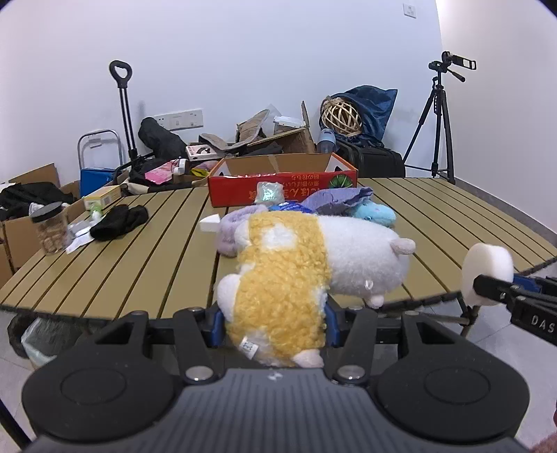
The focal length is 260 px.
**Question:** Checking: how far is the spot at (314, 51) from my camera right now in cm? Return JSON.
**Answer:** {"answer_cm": 107.7}

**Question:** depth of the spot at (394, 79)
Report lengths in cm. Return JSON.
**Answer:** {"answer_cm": 116.0}

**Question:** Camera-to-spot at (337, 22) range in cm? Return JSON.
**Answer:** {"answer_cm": 100.4}

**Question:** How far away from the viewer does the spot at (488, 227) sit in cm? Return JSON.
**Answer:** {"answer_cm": 43.5}

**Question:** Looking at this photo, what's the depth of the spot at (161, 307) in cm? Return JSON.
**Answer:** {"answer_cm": 28.9}

